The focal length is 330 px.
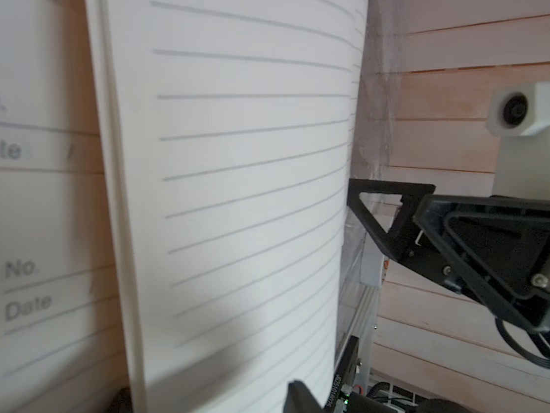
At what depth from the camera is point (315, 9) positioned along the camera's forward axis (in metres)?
0.105

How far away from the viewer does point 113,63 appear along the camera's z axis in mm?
59

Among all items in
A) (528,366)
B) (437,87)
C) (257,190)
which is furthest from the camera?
(528,366)

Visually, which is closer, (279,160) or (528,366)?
(279,160)

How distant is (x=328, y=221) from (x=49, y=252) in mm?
105

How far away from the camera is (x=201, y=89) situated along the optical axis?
75mm

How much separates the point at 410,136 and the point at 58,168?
57.4cm

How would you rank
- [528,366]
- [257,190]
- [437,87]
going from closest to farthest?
1. [257,190]
2. [437,87]
3. [528,366]

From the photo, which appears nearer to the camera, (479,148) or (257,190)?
(257,190)

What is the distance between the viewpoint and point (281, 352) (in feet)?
0.423

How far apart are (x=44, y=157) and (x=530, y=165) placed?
0.963ft

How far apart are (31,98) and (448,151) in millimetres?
589

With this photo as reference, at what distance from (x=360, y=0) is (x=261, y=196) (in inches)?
3.38

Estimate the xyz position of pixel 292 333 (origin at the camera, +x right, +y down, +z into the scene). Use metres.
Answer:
(0.005, 0.046, 0.133)

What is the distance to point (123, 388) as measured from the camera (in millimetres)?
82

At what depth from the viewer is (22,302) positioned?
58 mm

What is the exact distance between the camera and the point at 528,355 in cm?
27.9

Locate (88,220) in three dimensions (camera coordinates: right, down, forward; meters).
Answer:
(-0.041, 0.003, 0.067)

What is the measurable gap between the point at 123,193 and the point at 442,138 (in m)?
0.568

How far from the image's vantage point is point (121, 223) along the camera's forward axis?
0.070m

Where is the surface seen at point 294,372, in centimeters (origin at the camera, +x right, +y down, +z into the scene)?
(0.7, 6.3, 13.9)

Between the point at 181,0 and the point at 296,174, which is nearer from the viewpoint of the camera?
the point at 181,0

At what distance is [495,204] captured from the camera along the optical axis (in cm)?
20.7
